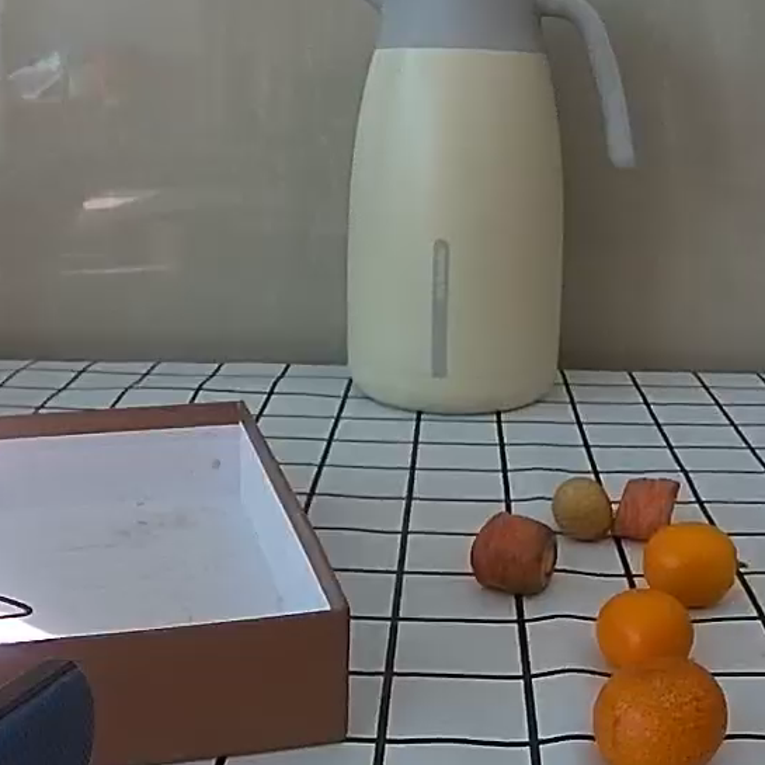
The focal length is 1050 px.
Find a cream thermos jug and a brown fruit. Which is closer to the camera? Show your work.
Cream thermos jug: at (454, 173), depth ≈ 58.4 cm
Brown fruit: at (515, 553), depth ≈ 39.8 cm
Compare the depths: 39.8 < 58.4
Answer: brown fruit
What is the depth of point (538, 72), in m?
0.596
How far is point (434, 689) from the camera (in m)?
0.340
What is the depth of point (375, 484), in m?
0.521
